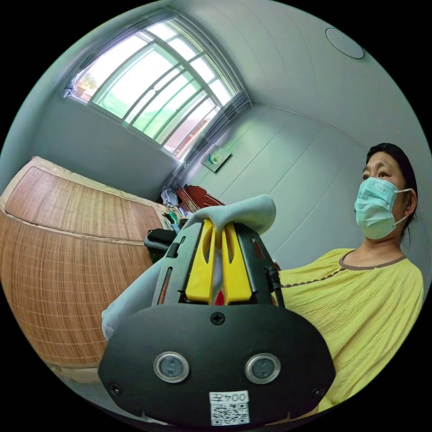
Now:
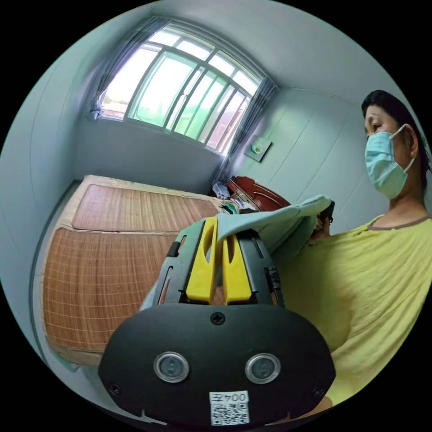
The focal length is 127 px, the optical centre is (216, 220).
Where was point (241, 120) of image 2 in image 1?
[205, 128]
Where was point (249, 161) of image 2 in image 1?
[205, 170]
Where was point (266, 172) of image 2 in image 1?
[220, 183]
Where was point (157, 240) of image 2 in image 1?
[73, 243]
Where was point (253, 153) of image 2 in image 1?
[210, 163]
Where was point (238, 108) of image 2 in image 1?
[205, 116]
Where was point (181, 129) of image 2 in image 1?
[140, 125]
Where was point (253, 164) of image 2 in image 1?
[208, 175]
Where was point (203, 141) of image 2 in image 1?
[160, 142]
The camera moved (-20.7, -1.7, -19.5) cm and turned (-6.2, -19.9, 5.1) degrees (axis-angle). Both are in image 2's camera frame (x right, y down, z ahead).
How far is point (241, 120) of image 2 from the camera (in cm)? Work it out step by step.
Same point in image 1: (205, 128)
Lens distortion: too large to triangulate
Estimated depth: about 217.4 cm
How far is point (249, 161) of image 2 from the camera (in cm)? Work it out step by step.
Same point in image 1: (205, 170)
Lens distortion: too large to triangulate
Estimated depth: about 258.0 cm
